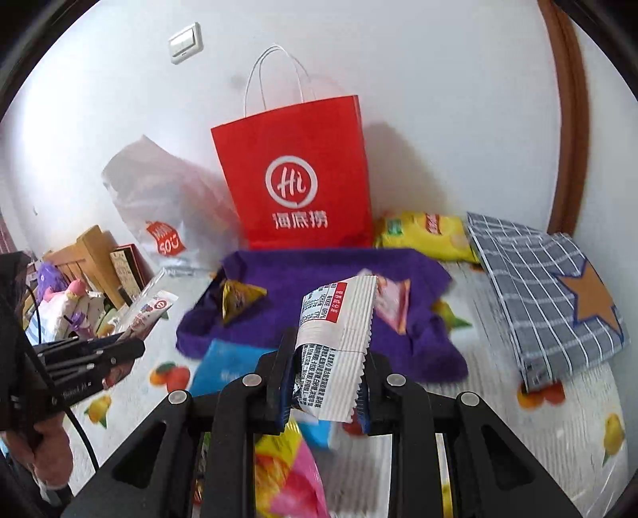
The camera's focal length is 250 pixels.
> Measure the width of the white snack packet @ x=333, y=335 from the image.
approximately 0.028 metres
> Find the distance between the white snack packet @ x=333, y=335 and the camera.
approximately 0.094 metres
